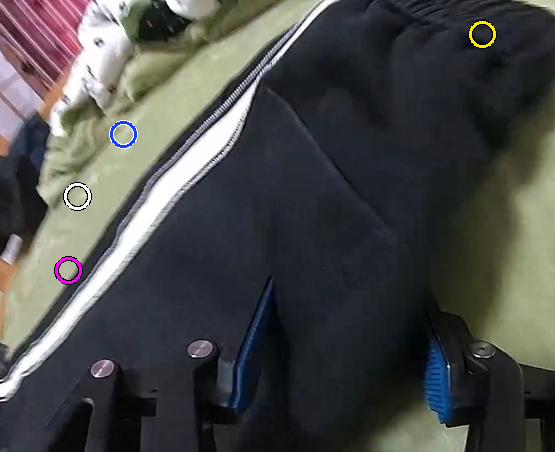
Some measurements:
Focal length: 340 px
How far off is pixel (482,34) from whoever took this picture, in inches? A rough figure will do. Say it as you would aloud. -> four inches
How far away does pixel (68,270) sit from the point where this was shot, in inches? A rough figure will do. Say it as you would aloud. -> eighteen inches
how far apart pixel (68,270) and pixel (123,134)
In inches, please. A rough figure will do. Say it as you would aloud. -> fourteen inches
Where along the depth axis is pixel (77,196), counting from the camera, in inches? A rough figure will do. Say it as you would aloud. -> twenty-eight inches
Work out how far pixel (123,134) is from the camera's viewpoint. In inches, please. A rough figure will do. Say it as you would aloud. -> twenty-seven inches
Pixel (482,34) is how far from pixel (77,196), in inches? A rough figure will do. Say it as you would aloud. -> thirty-three inches
